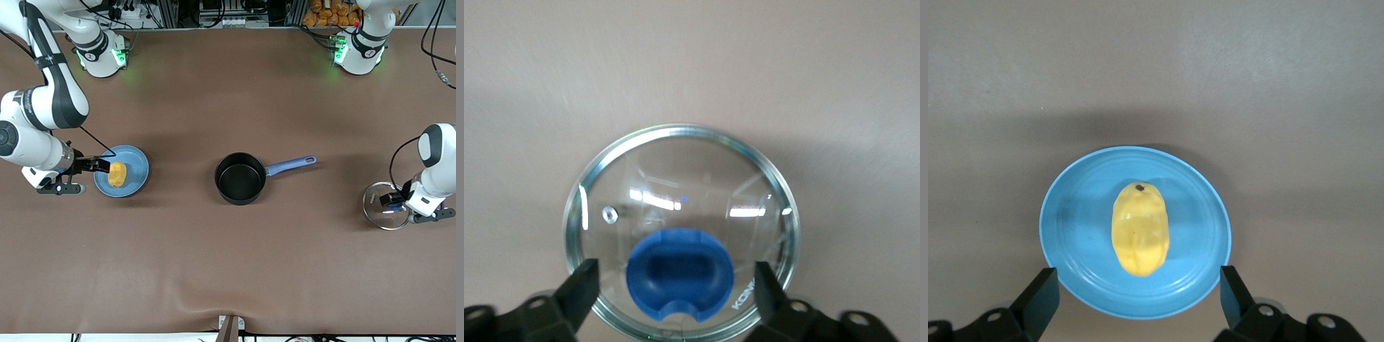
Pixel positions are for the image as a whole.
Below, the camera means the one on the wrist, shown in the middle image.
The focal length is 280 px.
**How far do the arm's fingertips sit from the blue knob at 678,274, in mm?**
8 mm

